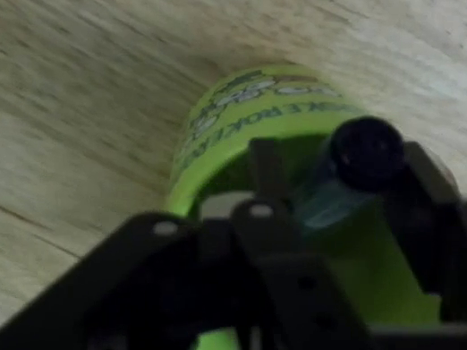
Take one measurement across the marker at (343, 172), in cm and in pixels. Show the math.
Physical size ≈ 1.8 cm
Opposite edges: (323, 147), (369, 203)
Size in the image = √((369 − 323)² + (203 − 147)²) = 72 px
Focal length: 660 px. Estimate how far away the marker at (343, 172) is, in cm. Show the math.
Depth = focal length × physical size ÷ size in the image = 660 × 1.8 ÷ 72 = 16.5 cm
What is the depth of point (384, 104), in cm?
26.9
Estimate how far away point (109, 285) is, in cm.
10.3
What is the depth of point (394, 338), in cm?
9.5
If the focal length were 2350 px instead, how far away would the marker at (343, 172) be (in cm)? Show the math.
Depth = focal length × physical size ÷ size in the image = 2350 × 1.8 ÷ 72 = 58.8 cm
